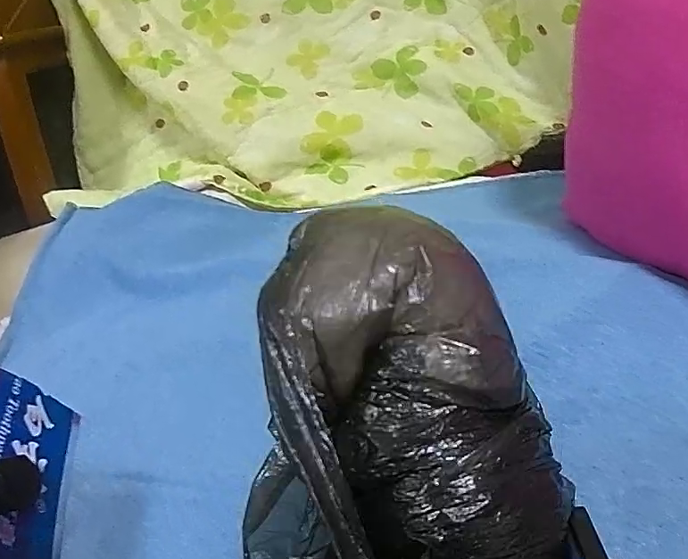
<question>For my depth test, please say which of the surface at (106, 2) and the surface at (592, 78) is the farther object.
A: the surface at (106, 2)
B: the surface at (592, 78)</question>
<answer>A</answer>
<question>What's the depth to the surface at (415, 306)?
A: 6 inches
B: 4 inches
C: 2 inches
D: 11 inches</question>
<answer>B</answer>
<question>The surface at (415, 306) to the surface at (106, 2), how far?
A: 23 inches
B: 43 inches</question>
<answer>B</answer>
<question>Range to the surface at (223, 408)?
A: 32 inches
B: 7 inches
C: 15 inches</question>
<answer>C</answer>
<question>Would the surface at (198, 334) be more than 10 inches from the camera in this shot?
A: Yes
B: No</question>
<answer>A</answer>
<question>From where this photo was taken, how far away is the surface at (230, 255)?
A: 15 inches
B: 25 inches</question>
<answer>B</answer>
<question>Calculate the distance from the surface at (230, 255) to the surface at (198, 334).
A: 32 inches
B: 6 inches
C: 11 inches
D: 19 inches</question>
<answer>B</answer>
